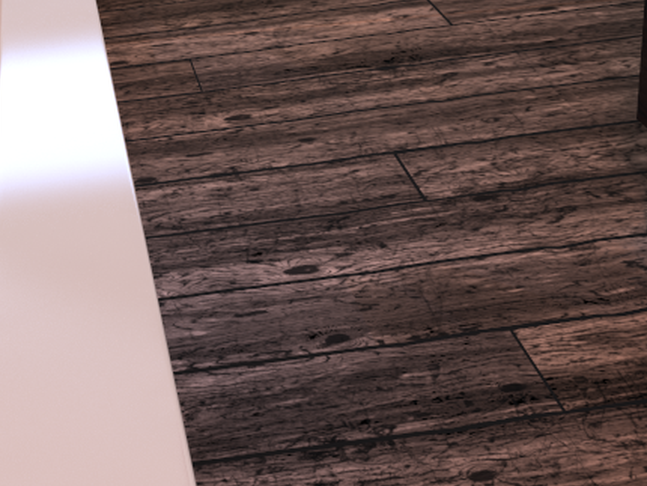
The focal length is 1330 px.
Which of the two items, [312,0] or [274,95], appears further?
[312,0]

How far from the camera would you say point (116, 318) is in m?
0.75

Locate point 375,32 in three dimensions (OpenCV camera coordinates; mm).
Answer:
(118, -483, 3073)

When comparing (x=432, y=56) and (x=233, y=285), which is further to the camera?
(x=432, y=56)

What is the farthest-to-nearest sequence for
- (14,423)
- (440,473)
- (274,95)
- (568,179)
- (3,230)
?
1. (274,95)
2. (568,179)
3. (440,473)
4. (3,230)
5. (14,423)

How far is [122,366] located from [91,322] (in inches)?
2.0

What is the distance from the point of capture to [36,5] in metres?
1.27

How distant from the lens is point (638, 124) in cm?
255

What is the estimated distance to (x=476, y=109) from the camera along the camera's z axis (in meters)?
2.65

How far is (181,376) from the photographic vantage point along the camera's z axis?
6.17ft

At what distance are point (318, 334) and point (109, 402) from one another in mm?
1284

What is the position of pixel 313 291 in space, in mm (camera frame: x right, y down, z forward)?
(-16, 74, 2071)

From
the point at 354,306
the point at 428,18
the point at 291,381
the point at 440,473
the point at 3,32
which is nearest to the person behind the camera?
the point at 3,32

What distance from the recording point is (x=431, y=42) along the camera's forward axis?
299 cm

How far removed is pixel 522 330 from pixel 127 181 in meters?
1.14

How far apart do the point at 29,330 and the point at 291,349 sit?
1195mm

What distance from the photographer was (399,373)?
1.87 meters

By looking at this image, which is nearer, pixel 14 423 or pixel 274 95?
pixel 14 423

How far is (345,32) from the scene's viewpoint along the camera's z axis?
3087 millimetres

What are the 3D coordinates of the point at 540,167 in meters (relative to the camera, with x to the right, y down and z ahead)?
(0.38, -0.13, 2.41)

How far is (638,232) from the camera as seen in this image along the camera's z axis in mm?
2189

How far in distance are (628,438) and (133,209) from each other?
1.03m

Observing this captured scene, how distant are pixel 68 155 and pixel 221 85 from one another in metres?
1.91
